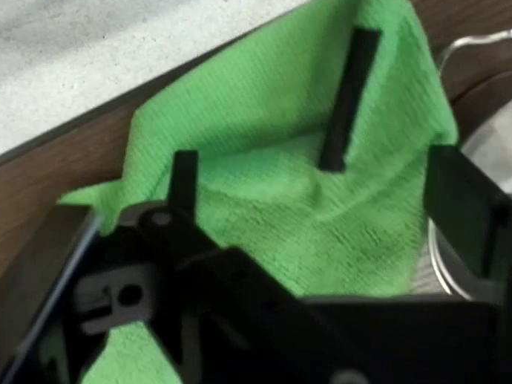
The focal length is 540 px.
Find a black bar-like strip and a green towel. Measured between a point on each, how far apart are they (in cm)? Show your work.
Black bar-like strip: at (363, 44), depth ≈ 17.4 cm
Green towel: at (327, 226), depth ≈ 19.5 cm
Gap in the image plane ≈ 6.3 cm
Depth gap = 19.5 - 17.4 = 2.1 cm
Straight-line distance = sqrt(gap in the image plane^2 + depth gap^2) = sqrt(6.3^2 + 2.1^2) = 6.6 cm
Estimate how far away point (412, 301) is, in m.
0.098
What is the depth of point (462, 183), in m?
0.156
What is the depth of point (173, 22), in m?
0.897
